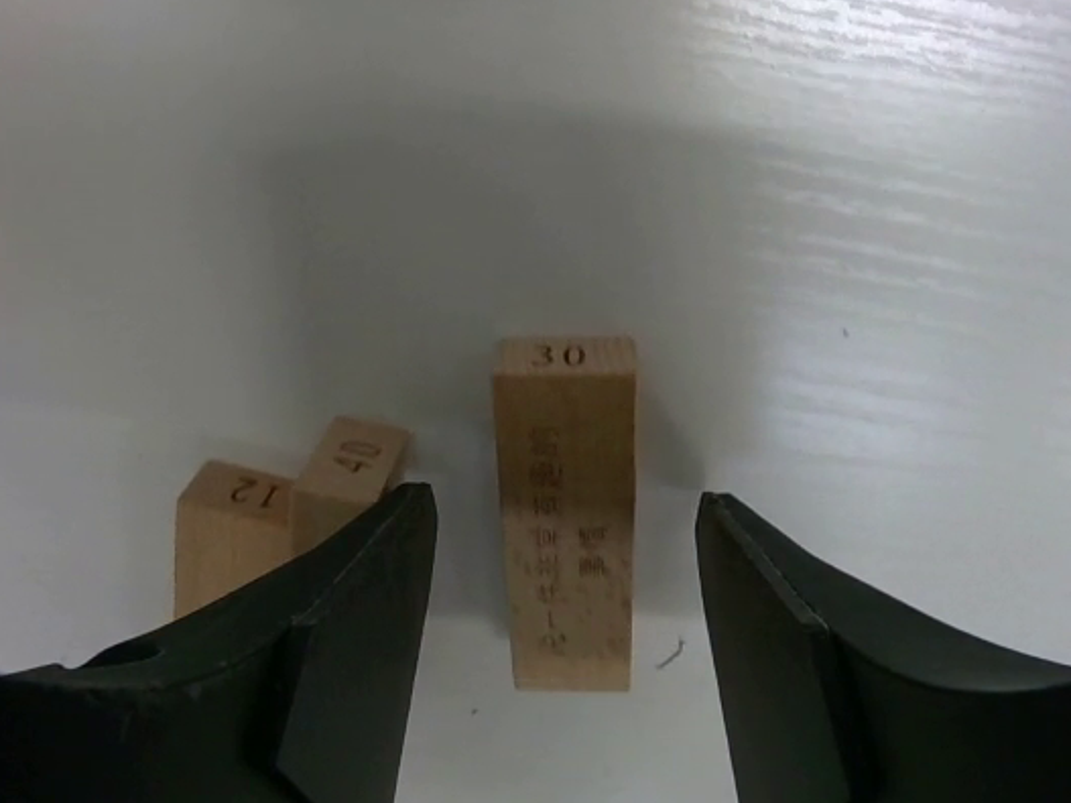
Question: If the wooden block at (565, 389) drifted to the right in the image and the wood block at (358, 464) didn't move, would the two get closer horizontally? Return JSON.
Answer: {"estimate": "no"}

Question: Does a rightward nudge carry the wood block at (358, 464) away from the centre or toward the centre of the image? Return JSON.
Answer: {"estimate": "toward the centre"}

